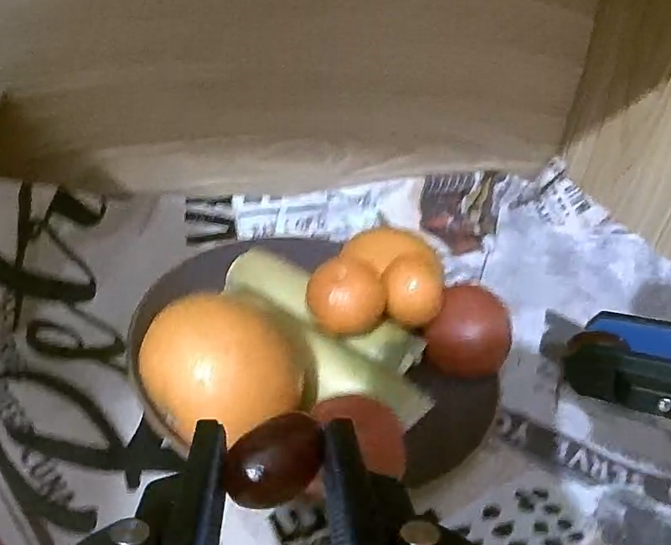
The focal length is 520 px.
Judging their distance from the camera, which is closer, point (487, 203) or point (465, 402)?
point (465, 402)

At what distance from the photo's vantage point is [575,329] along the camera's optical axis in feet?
1.125

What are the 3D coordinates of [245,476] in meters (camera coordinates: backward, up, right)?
(-0.108, -0.046, -0.020)

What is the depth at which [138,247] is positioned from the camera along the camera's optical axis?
322 mm

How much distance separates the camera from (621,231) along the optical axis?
1.435ft

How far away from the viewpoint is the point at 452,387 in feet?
0.865

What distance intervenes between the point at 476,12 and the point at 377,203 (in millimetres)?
184

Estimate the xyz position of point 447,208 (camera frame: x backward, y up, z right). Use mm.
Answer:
(-464, 59, 104)

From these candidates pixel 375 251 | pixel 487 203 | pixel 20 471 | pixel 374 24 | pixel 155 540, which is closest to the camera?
pixel 155 540

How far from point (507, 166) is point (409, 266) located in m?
0.297

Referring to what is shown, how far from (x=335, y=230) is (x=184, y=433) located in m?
0.255

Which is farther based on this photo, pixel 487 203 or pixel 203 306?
pixel 487 203

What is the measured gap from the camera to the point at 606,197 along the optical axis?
0.451 meters

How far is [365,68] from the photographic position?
14.36 inches

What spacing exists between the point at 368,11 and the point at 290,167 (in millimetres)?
133

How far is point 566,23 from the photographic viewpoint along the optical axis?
410 mm

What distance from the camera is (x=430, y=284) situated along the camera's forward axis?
9.57 inches

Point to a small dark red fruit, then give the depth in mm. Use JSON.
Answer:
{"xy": [271, 459], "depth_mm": 110}

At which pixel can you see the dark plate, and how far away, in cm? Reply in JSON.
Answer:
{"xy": [461, 427], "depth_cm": 23.9}

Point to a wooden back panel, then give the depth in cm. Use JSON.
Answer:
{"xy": [276, 40], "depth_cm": 32.3}
